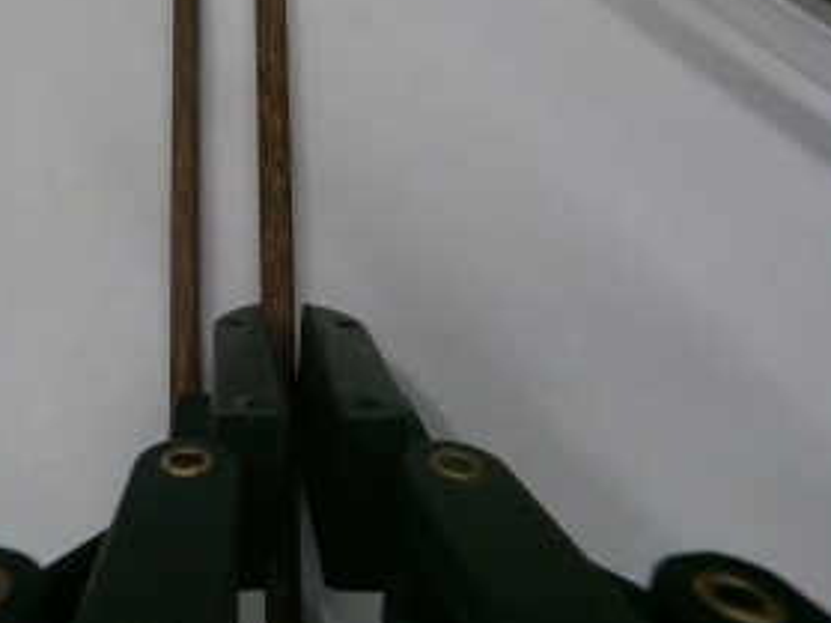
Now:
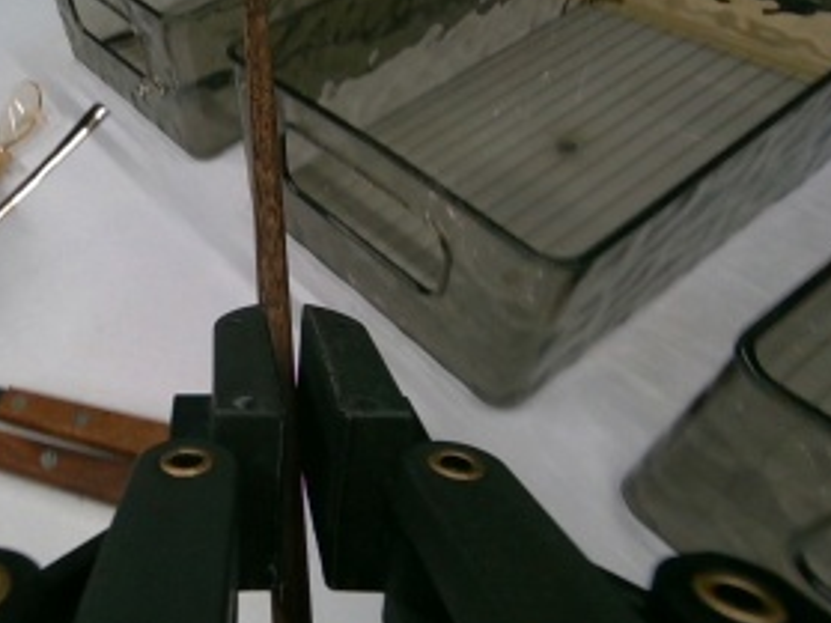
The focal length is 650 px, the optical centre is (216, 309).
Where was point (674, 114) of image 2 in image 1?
out of view
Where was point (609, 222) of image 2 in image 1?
out of view
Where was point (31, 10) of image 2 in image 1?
out of view
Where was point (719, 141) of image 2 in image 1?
out of view
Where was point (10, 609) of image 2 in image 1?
on the gripper
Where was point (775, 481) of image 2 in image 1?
out of view
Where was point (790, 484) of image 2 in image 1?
out of view
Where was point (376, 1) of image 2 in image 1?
out of view
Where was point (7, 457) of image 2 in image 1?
out of view
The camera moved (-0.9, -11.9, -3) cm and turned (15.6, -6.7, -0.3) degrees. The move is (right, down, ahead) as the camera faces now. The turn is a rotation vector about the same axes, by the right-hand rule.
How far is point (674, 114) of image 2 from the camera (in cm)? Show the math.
Match in image 1: out of view, so can't triangulate
Depth ~ 29.8 cm
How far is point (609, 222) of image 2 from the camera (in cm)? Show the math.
Match in image 1: out of view, so can't triangulate
Depth ~ 26.4 cm
